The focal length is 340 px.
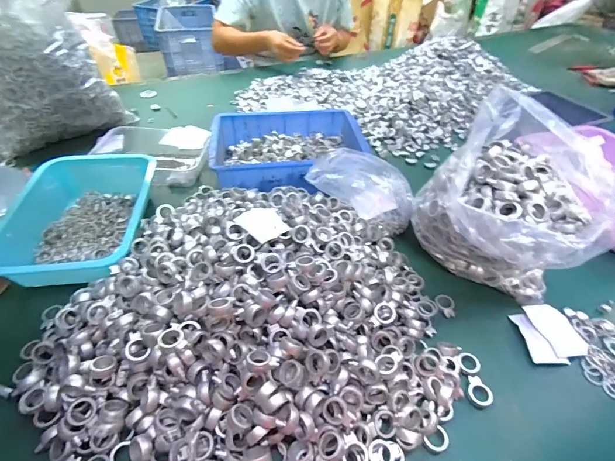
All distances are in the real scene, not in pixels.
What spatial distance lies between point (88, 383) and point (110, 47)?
0.898 meters

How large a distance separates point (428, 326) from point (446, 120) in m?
0.594

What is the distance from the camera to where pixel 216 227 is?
0.472 m

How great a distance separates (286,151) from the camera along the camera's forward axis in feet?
2.224

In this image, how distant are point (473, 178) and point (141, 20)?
2.587 m

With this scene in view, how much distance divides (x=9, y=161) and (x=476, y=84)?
1135 mm

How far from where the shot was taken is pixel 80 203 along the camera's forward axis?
607 millimetres

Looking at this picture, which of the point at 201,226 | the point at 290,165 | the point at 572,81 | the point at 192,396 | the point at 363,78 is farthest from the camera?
the point at 572,81

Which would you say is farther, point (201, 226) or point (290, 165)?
point (290, 165)

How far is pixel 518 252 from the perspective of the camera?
15.44 inches

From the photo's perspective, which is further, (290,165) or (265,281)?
(290,165)

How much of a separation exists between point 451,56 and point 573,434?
917 millimetres

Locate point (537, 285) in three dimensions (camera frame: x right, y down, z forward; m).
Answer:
(0.335, 0.081, 0.492)

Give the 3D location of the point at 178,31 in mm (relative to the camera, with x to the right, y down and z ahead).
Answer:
(-743, -1144, 1945)

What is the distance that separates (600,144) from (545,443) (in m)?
0.575

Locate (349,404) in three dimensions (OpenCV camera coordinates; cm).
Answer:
(4.6, 19.0, 36.9)

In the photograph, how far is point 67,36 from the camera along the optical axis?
2.308 ft

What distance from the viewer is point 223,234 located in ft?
1.506

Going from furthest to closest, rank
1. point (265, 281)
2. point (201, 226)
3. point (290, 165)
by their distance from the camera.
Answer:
point (290, 165) → point (201, 226) → point (265, 281)

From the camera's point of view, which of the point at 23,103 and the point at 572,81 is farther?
the point at 572,81

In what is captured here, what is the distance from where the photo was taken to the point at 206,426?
346 mm

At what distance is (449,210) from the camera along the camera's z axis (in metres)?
0.416

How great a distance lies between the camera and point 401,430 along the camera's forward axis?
0.351m
